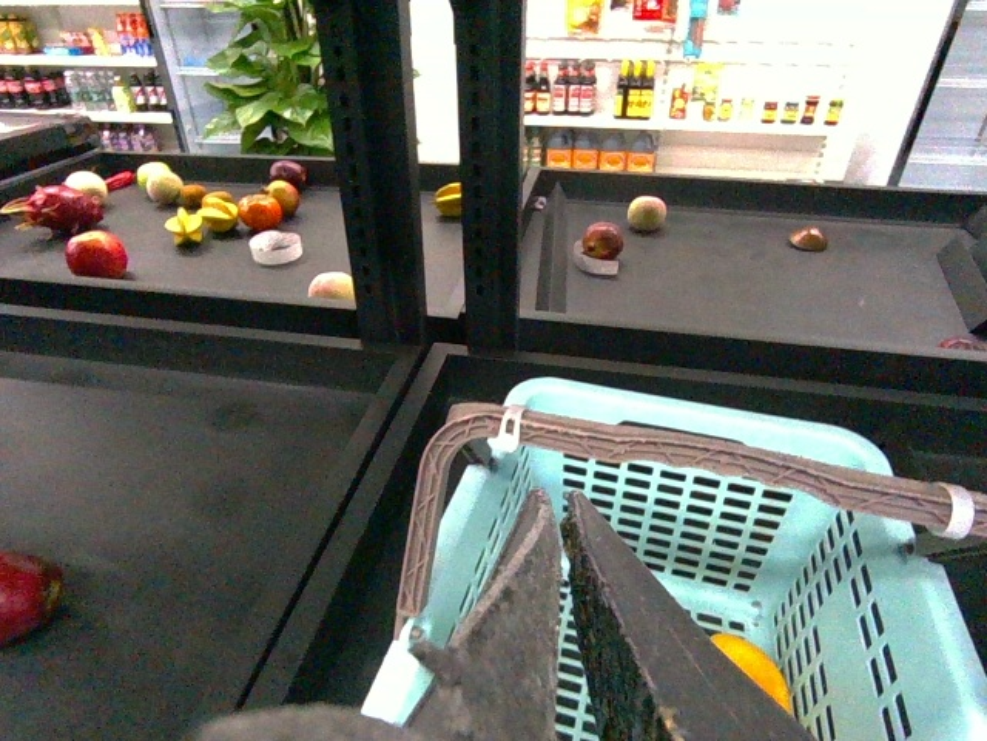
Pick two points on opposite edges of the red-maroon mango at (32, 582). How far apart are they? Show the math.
Real span: about 6.5 cm
Opposite edges: (32, 554), (32, 632)
Span in pixels = 632 - 554 = 78 px
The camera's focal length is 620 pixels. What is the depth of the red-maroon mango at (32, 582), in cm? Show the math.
Distance from the camera = focal length * real span / span in pixels = 620 * 6.5 / 78 = 51.7 cm
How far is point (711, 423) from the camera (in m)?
0.493
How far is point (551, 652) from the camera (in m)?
0.083
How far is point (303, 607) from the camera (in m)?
0.492
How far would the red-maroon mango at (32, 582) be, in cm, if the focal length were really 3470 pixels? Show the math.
Distance from the camera = focal length * real span / span in pixels = 3470 * 6.5 / 78 = 289.2 cm
